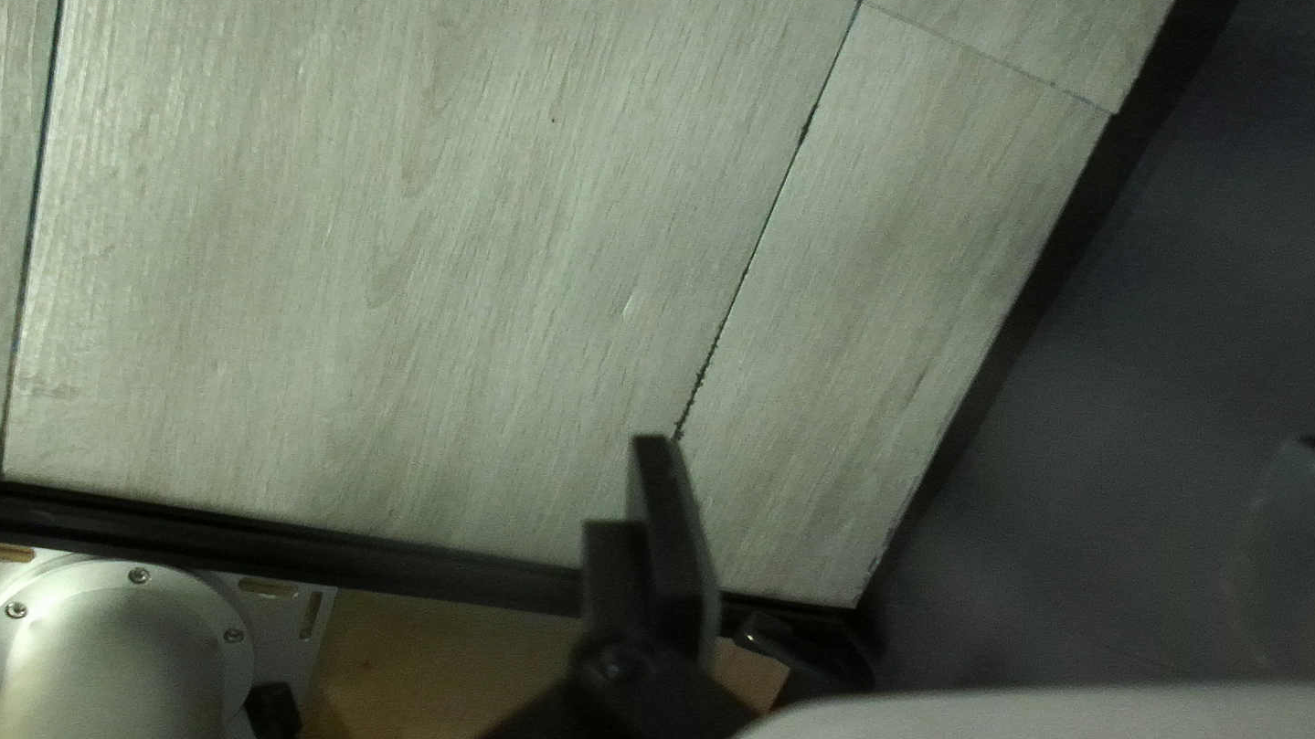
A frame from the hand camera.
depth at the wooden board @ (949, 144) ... 0.463 metres.
